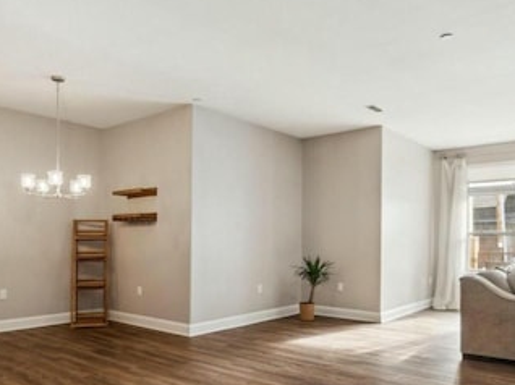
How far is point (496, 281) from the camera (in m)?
4.648
